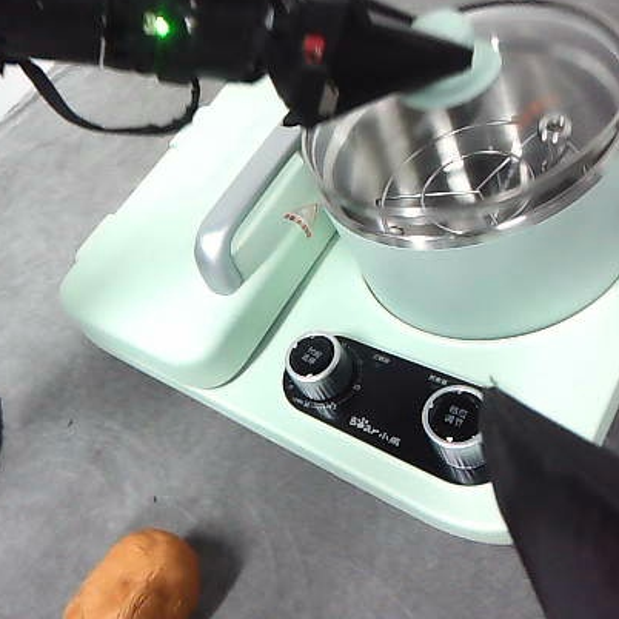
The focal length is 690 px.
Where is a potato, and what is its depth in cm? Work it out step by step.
Position in the image: (137, 576)
Edge pixels: (90, 573), (199, 573)
Apparent size = 199 − 90 = 109 px
Actual size ≈ 6.0 cm
Depth = focal length × actual size / apparent size = 690 × 6.0 / 109 = 38.0 cm
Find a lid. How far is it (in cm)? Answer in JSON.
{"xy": [558, 48], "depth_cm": 34.9}
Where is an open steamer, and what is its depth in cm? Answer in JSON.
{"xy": [505, 267], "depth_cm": 31.7}
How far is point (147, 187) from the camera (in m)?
0.529
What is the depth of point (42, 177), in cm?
80.0
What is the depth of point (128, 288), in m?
0.461
